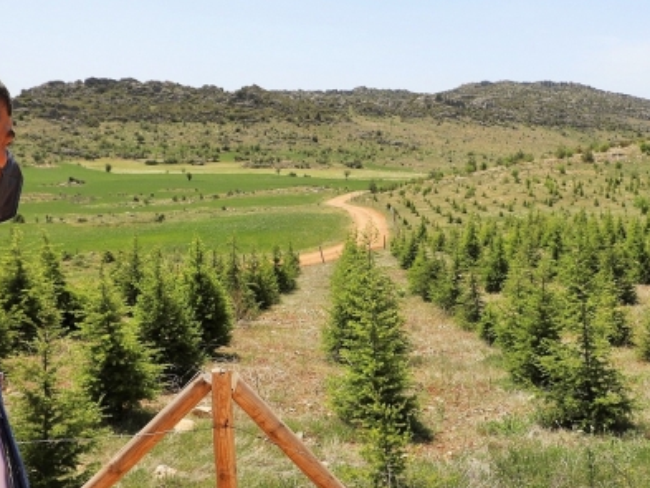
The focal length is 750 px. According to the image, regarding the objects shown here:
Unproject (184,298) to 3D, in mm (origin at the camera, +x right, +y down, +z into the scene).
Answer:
(-3280, 1272, 17145)

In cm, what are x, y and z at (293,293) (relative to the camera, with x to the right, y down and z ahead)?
(-117, 180, 2698)

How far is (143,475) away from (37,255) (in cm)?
1313

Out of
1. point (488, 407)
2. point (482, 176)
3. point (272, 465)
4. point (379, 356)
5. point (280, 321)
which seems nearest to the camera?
point (272, 465)

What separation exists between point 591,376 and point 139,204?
4921 cm

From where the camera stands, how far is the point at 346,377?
12228mm

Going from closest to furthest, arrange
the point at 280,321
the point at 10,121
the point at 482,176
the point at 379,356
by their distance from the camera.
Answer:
the point at 10,121
the point at 379,356
the point at 280,321
the point at 482,176

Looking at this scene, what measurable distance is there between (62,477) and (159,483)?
135 centimetres

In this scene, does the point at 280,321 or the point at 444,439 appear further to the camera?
the point at 280,321

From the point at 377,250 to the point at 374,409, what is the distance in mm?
25757

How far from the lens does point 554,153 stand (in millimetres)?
54462

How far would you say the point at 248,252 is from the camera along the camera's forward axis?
3491cm

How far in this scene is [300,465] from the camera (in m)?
4.99

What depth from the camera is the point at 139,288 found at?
60.1 feet

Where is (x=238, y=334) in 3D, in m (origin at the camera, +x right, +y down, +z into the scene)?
(-2.35, 2.47, 20.07)

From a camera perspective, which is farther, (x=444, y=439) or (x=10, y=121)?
(x=444, y=439)

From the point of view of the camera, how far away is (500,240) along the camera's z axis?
2832 cm

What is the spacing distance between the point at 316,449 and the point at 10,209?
380 inches

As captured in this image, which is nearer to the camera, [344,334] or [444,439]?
[444,439]

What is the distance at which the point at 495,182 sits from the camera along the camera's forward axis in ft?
158

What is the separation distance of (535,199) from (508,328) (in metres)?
26.8

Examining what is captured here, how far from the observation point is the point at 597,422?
41.5ft

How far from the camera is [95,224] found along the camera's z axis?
46455 millimetres
